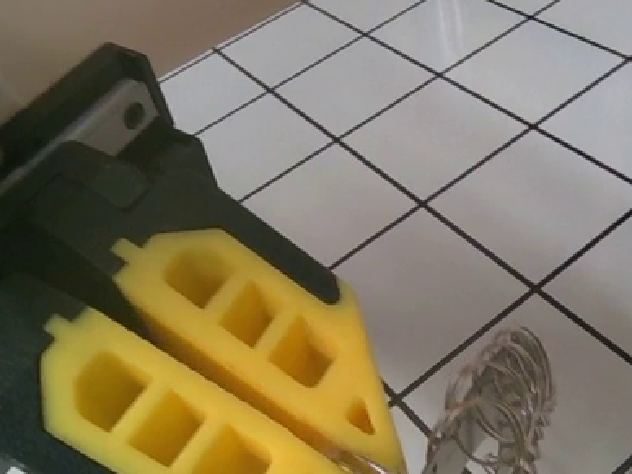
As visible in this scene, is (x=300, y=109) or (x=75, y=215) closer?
(x=75, y=215)

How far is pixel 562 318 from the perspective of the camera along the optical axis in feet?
1.076

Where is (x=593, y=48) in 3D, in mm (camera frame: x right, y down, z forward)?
(211, -144, 480)

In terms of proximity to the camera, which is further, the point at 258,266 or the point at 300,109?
the point at 300,109

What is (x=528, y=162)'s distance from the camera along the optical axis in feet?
1.363

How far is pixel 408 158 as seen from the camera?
448 millimetres

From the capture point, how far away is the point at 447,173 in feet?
1.403

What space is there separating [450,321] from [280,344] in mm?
248

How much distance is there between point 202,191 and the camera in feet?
0.411

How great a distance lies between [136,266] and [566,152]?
0.360 m

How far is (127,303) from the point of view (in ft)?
0.375

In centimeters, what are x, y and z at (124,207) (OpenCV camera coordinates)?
(-3.4, -0.5, 12.1)

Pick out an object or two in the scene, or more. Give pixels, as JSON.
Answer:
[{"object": "keyring", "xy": [494, 408]}]

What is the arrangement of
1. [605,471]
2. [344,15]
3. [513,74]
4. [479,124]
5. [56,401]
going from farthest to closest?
1. [344,15]
2. [513,74]
3. [479,124]
4. [605,471]
5. [56,401]

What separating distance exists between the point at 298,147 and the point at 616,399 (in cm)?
29.0

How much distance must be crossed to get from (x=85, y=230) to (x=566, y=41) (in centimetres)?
46.8

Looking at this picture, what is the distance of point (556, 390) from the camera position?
30.1 cm

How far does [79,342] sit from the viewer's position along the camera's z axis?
4.23 inches
